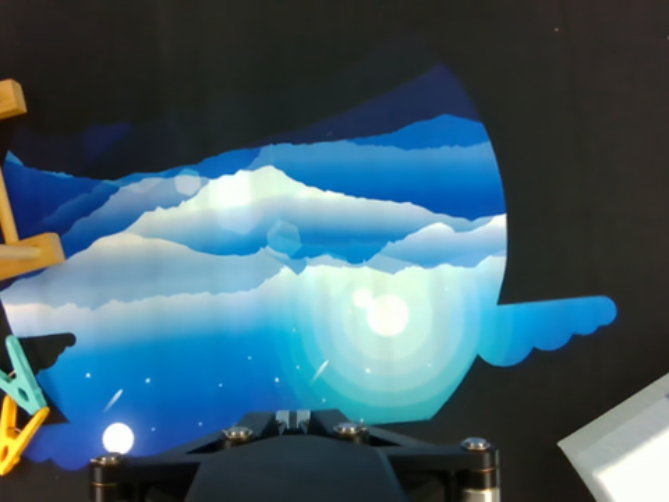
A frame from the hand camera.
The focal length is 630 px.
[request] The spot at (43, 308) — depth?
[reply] 442 mm.
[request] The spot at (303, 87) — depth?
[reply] 446 mm.
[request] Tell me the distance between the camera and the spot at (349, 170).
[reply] 445 mm.
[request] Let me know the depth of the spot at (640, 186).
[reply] 446 mm.
